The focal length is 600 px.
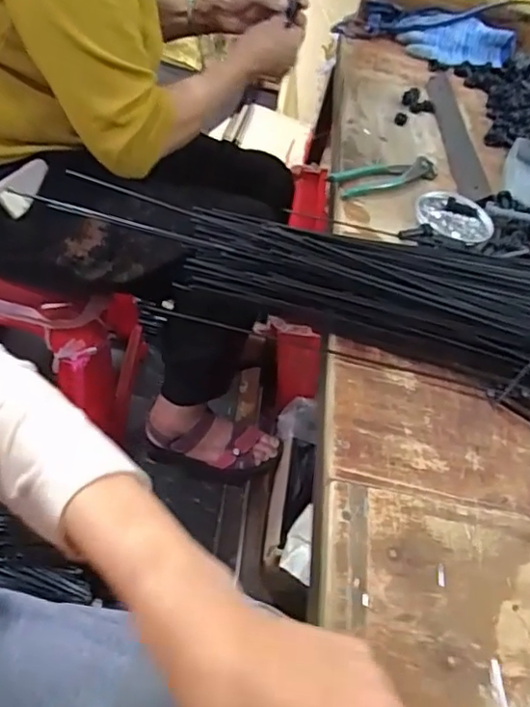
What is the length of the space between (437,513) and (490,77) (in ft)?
2.57

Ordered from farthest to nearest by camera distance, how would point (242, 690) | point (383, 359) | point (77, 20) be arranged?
point (77, 20) → point (383, 359) → point (242, 690)

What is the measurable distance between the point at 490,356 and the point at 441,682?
270mm

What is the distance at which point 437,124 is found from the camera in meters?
0.84

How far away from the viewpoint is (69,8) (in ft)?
1.95

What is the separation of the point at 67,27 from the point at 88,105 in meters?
0.08

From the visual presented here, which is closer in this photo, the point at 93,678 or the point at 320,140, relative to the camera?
the point at 93,678

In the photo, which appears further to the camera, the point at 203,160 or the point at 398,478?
the point at 203,160

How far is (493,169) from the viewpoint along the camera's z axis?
32.58 inches

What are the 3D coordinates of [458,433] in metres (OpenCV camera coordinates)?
(0.163, 0.067, 0.502)

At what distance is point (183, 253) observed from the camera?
31.36 inches

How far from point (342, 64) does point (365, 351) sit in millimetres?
606

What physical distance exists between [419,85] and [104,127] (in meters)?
0.48

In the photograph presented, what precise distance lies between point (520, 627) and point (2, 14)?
732 mm

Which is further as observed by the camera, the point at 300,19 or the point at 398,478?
the point at 300,19

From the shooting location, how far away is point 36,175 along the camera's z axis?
2.436ft

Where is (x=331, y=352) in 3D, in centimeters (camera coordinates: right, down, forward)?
(5.9, -0.1, 53.0)

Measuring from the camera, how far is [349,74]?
2.958ft

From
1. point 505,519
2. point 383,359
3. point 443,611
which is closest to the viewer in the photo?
point 443,611

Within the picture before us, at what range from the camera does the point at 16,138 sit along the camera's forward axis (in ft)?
2.42

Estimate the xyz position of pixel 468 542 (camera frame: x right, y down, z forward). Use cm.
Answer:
(15.1, 14.0, 44.3)

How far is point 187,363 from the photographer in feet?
3.29

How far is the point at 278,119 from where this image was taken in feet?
6.05
